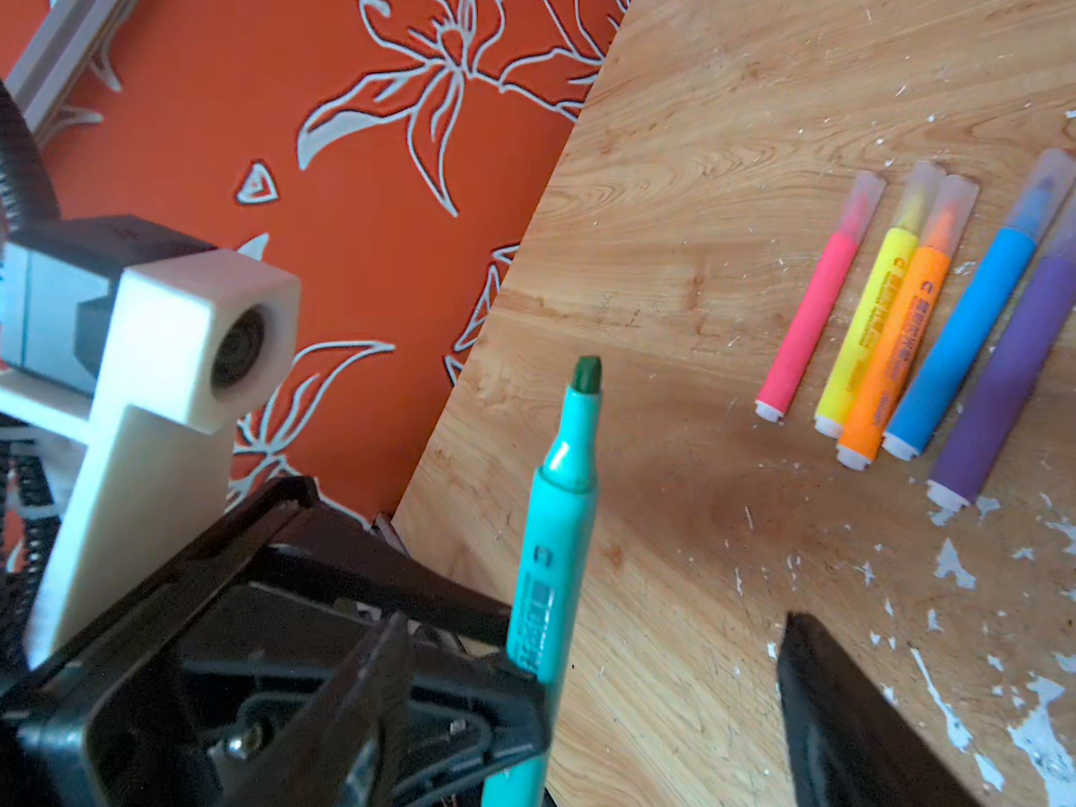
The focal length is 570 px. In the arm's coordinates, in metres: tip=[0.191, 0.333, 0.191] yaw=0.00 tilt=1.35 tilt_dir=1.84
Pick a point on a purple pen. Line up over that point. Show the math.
Purple pen: pixel (1007, 383)
Spot straight below the gripper: (1012, 752)
Offset right in the image ≈ 0.051 m
Offset up in the image ≈ 0.099 m
Image right, in the arm's axes = (cos(yaw), sin(yaw)) = (cos(0.00), sin(0.00)) = (1.000, 0.000)
Image up, in the arm's axes = (-sin(yaw), cos(yaw)) = (0.000, 1.000)
Move = offset right * image right + offset up * image up = 0.051 * (1.000, 0.000) + 0.099 * (0.000, 1.000) = (0.051, 0.099) m
Goal = tip + move = (0.191, 0.333) + (0.051, 0.099) = (0.242, 0.432) m
Length of the move = sqrt(0.051^2 + 0.099^2) = 0.111 m
Lined up to begin with (within 0.02 m)? 0.111 >= 0.02, so no
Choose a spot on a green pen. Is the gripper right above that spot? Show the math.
Green pen: pixel (556, 549)
Spot straight below the gripper: (1012, 752)
Offset right in the image ≈ -0.023 m
Offset up in the image ≈ 0.025 m
Image right, in the arm's axes = (cos(yaw), sin(yaw)) = (cos(0.00), sin(0.00)) = (1.000, 0.000)
Image up, in the arm's axes = (-sin(yaw), cos(yaw)) = (0.000, 1.000)
Move = offset right * image right + offset up * image up = -0.023 * (1.000, 0.000) + 0.025 * (0.000, 1.000) = (-0.023, 0.025) m
Goal = tip + move = (0.191, 0.333) + (-0.023, 0.025) = (0.168, 0.358) m
Length of the move = sqrt((-0.023)^2 + 0.025^2) = 0.034 m
Lined up (within 0.02 m)? 0.034 >= 0.02, so no
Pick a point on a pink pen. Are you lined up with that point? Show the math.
Pink pen: pixel (815, 309)
Spot straight below the gripper: (1012, 752)
Offset right in the image ≈ -0.005 m
Offset up in the image ≈ 0.176 m
Image right, in the arm's axes = (cos(yaw), sin(yaw)) = (cos(0.00), sin(0.00)) = (1.000, 0.000)
Image up, in the arm's axes = (-sin(yaw), cos(yaw)) = (0.000, 1.000)
Move = offset right * image right + offset up * image up = -0.005 * (1.000, 0.000) + 0.176 * (0.000, 1.000) = (-0.005, 0.176) m
Goal = tip + move = (0.191, 0.333) + (-0.005, 0.176) = (0.186, 0.509) m
Length of the move = sqrt((-0.005)^2 + 0.176^2) = 0.176 m
Lined up (within 0.02 m)? 0.176 >= 0.02, so no
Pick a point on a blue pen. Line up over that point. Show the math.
Blue pen: pixel (945, 369)
Spot straight below the gripper: (1012, 752)
Offset right in the image ≈ 0.035 m (as if seen from straight overhead; perspective puts the point's pixel left of the landing spot)
Offset up in the image ≈ 0.115 m
Image right, in the arm's axes = (cos(yaw), sin(yaw)) = (cos(0.00), sin(0.00)) = (1.000, 0.000)
Image up, in the arm's axes = (-sin(yaw), cos(yaw)) = (0.000, 1.000)
Move = offset right * image right + offset up * image up = 0.035 * (1.000, 0.000) + 0.115 * (0.000, 1.000) = (0.035, 0.115) m
Goal = tip + move = (0.191, 0.333) + (0.035, 0.115) = (0.226, 0.448) m
Length of the move = sqrt(0.035^2 + 0.115^2) = 0.120 m
Lined up to begin with (within 0.02 m)? 0.120 >= 0.02, so no
